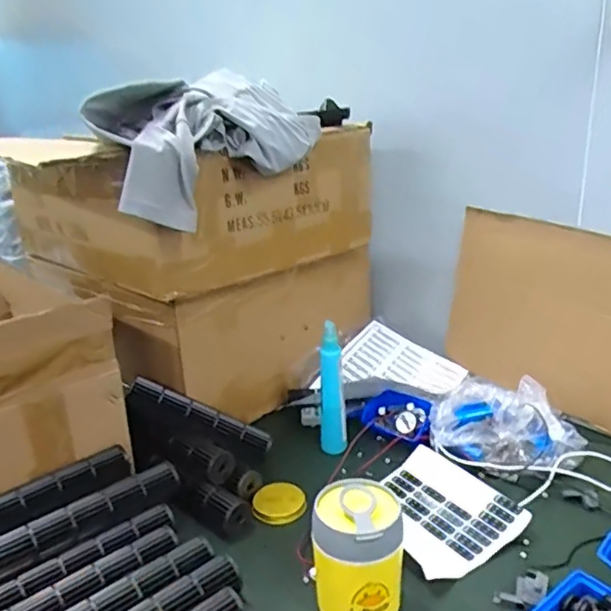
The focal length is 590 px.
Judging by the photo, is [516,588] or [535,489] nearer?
[516,588]

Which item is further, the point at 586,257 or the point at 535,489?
the point at 586,257

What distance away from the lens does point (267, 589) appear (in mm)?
681

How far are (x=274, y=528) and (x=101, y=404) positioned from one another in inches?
11.39

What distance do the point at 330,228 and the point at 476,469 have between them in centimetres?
46.0

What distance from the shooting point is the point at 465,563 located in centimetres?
69.5

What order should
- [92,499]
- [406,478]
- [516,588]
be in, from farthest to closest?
1. [406,478]
2. [92,499]
3. [516,588]

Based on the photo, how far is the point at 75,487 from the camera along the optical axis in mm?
769

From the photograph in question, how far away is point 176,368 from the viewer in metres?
0.93

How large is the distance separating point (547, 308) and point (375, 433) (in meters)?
0.42

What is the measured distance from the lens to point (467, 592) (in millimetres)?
654

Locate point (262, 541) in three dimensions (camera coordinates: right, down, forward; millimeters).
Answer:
(-54, 302, 755)

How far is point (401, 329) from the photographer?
1277mm

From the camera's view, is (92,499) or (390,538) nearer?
(390,538)

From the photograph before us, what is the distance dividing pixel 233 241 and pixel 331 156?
0.23 m

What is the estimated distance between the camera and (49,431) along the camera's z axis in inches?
29.39

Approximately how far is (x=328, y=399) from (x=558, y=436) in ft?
1.11

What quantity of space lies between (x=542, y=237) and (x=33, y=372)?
84.4 cm

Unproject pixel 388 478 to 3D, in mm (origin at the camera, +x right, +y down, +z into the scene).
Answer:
(121, 250, 858)

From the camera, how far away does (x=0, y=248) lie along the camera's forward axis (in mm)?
1643

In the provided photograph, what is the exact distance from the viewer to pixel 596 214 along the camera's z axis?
0.93 metres

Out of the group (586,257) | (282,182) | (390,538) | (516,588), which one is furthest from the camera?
(586,257)

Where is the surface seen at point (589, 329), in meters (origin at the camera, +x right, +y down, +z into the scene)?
(0.508, 0.043, 1.057)
